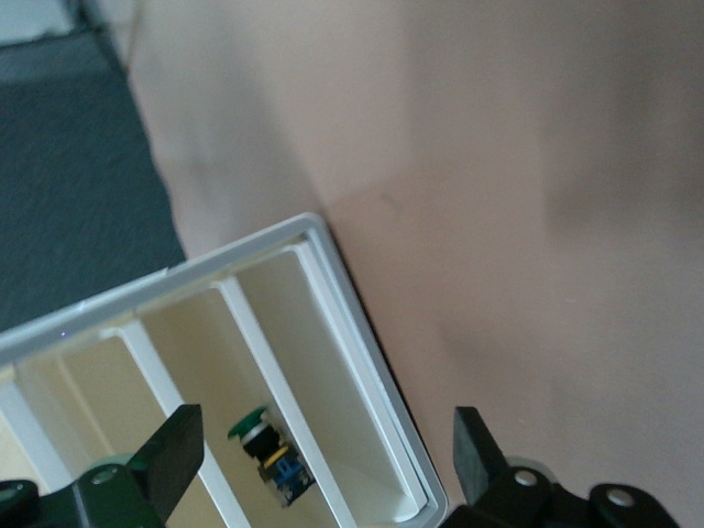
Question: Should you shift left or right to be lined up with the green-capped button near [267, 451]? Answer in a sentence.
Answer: In the photo, the green-capped button near [267, 451] is found to the left of the gripper.

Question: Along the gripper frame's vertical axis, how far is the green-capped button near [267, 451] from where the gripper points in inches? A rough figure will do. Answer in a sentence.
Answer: Seen from the wrist camera, the green-capped button near [267, 451] sits off the gripper axis vertically, at 4 in down.

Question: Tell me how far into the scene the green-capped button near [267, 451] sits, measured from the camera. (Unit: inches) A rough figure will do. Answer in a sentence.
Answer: By my estimate, the green-capped button near [267, 451] is 14 in from the camera.

